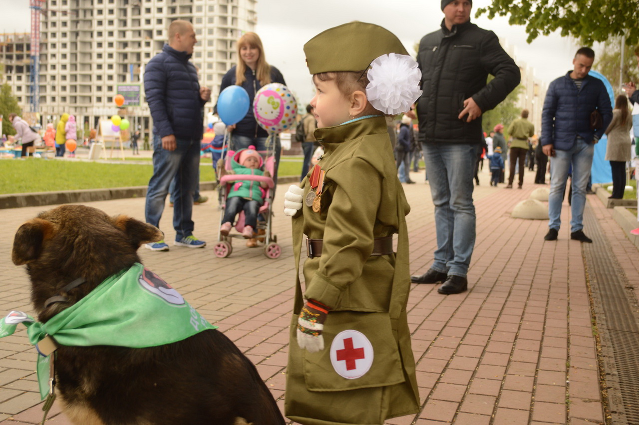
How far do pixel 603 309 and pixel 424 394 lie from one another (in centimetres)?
254

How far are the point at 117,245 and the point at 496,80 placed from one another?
13.7ft

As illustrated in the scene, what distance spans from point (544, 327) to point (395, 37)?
122 inches

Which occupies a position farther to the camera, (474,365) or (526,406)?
(474,365)

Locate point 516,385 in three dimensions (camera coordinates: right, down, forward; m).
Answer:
(1.09, 0.96, 3.58)

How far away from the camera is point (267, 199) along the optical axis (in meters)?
7.73

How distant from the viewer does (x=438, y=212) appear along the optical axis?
20.0 feet

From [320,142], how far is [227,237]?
17.3 ft

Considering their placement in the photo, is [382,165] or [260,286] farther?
[260,286]

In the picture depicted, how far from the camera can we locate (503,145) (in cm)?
2262

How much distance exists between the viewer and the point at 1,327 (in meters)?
2.24

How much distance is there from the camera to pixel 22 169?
717 inches

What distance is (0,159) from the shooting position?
24125 millimetres

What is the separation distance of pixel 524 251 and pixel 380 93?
21.7ft

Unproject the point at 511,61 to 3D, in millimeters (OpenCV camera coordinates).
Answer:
(1682, -1317, 5645)

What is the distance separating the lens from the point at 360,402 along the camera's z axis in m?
2.26

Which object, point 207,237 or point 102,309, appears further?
point 207,237

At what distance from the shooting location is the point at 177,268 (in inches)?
264

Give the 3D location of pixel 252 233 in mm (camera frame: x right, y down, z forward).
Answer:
(-787, 248, 7629)

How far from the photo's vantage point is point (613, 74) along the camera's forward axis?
35688 millimetres

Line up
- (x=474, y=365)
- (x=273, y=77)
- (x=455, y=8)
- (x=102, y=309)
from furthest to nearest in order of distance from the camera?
1. (x=273, y=77)
2. (x=455, y=8)
3. (x=474, y=365)
4. (x=102, y=309)

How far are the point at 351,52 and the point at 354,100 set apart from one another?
0.17 m

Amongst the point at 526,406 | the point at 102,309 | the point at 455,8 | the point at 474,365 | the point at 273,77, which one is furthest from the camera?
the point at 273,77
